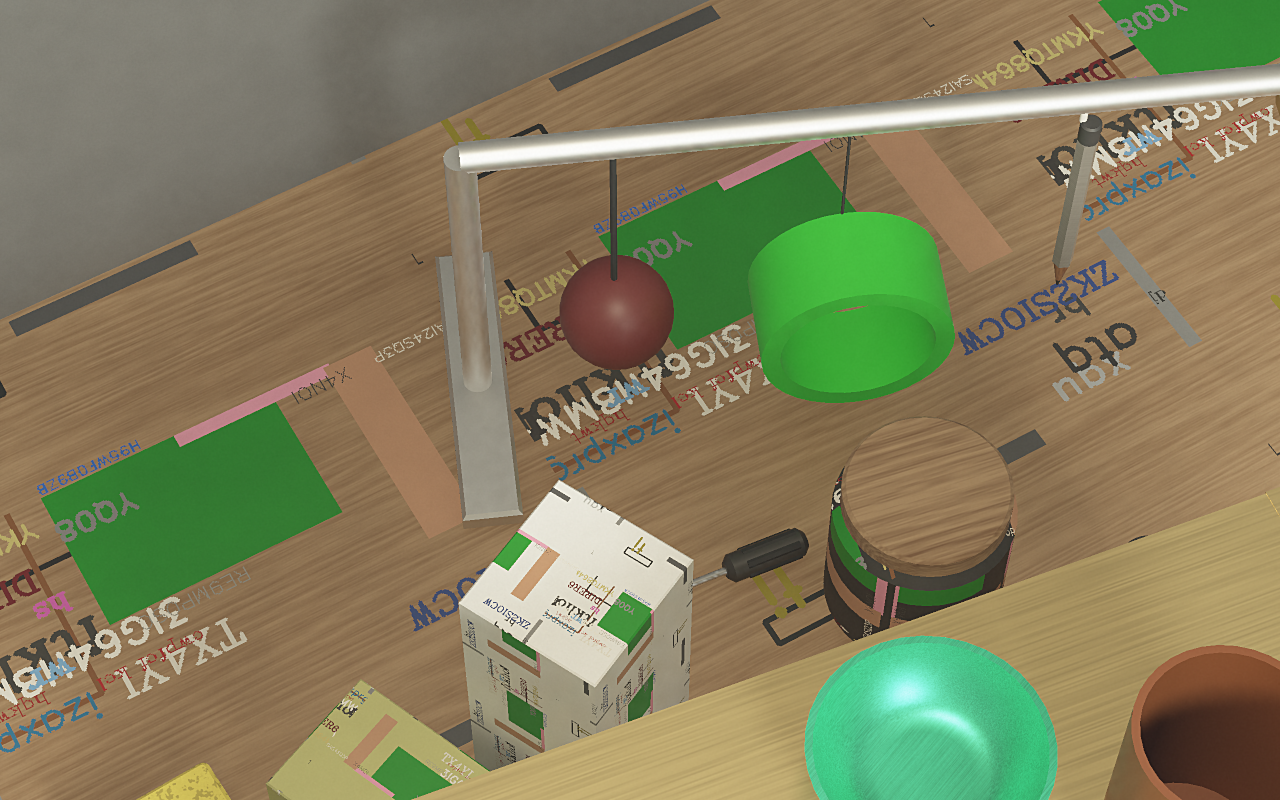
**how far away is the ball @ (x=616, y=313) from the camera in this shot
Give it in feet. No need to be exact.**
approx. 5 feet

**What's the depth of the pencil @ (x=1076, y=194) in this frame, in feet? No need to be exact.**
approx. 5 feet

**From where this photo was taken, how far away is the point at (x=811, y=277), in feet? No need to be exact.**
approx. 5 feet

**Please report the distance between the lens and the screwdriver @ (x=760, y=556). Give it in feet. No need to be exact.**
approx. 5 feet

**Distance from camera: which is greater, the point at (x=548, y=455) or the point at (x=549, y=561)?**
the point at (x=548, y=455)

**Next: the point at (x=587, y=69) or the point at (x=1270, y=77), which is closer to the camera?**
the point at (x=1270, y=77)

